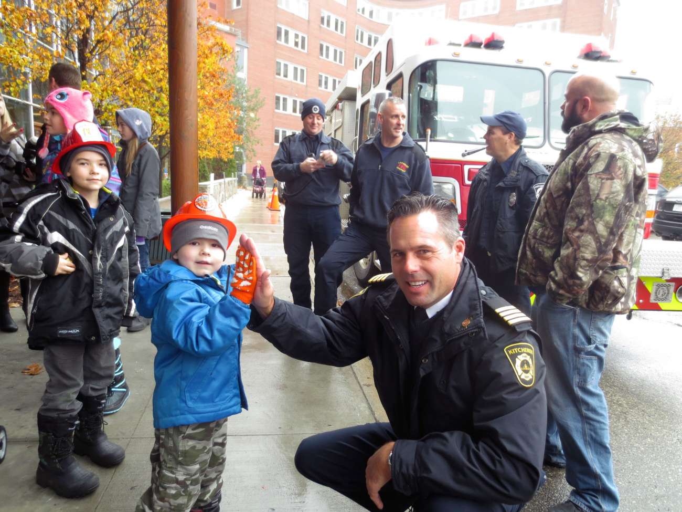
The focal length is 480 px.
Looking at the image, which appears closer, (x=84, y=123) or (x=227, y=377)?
(x=227, y=377)

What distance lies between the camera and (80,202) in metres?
2.27

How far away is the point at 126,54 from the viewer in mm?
8992

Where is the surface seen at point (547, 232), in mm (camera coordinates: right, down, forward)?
(1067, -119, 2492)

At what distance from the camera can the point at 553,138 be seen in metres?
5.10

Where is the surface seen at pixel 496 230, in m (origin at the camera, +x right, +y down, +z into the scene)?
(1.07, -0.18, 3.32)

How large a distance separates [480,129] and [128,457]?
13.8 ft

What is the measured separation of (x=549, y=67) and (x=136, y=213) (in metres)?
4.38

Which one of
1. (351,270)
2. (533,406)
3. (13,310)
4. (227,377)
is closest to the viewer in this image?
(533,406)

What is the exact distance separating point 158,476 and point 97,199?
4.51 ft

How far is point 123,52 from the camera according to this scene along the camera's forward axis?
9.80 metres

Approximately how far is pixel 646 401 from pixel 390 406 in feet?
9.71

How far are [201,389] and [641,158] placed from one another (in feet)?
7.22

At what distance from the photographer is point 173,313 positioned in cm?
178

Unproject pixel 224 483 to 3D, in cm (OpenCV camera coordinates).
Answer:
(-59, 116, 246)

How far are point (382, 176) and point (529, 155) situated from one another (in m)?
1.90

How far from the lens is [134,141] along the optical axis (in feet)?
13.5

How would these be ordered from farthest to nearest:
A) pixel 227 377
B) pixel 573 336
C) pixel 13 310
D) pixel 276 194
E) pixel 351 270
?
pixel 276 194
pixel 351 270
pixel 13 310
pixel 573 336
pixel 227 377

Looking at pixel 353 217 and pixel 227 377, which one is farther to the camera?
pixel 353 217

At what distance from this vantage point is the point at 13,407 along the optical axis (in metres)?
3.05

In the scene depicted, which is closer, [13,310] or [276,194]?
[13,310]

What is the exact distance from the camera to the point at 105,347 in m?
2.51

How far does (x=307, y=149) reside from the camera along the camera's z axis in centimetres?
461
